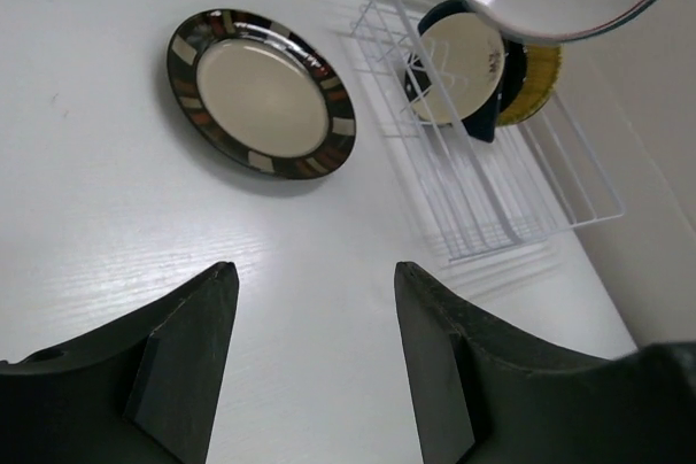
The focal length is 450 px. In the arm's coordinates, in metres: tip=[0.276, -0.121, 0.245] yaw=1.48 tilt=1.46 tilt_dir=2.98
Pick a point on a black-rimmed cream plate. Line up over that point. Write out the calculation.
Black-rimmed cream plate: at (265, 99)
Going straight down, the gripper lands at: (156, 391)
Gap right in the image ≈ 0.055 m
Gap up in the image ≈ 0.313 m
Image right, in the arm's axes = (cos(yaw), sin(yaw)) = (cos(1.48), sin(1.48)) = (0.091, 0.996)
Image up, in the arm's axes = (-sin(yaw), cos(yaw)) = (-0.996, 0.091)
Move = gap right × image right + gap up × image up = 0.055 × (0.091, 0.996) + 0.313 × (-0.996, 0.091) = (-0.307, 0.083) m
Target = tip + move = (0.276, -0.121) + (-0.307, 0.083) = (-0.031, -0.038) m
Distance to move = √((-0.307)² + 0.083²) = 0.318 m
Lined up already (within 0.02 m)? 0.318 ≥ 0.02, so no
